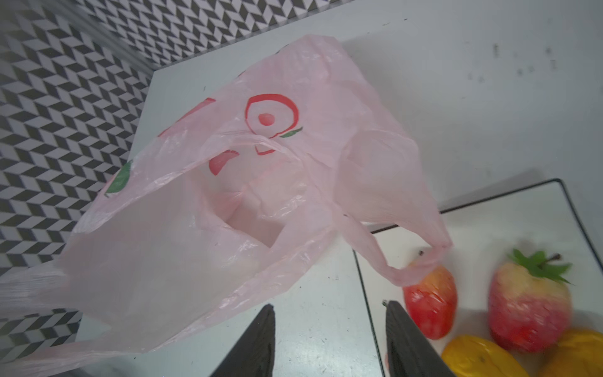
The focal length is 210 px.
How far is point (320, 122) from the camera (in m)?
0.21
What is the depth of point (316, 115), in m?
0.22
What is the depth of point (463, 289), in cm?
22.3
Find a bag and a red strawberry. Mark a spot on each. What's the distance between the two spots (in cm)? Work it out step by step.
Bag: pixel (243, 181), depth ≈ 35.6 cm
Red strawberry: pixel (530, 299), depth ≈ 16.9 cm
Gap in the image plane ≈ 30.8 cm
Depth gap = 35.6 - 16.9 = 18.7 cm
Distance = √(gap in the image plane² + depth gap²) = √(30.8² + 18.7²) = 36.0 cm
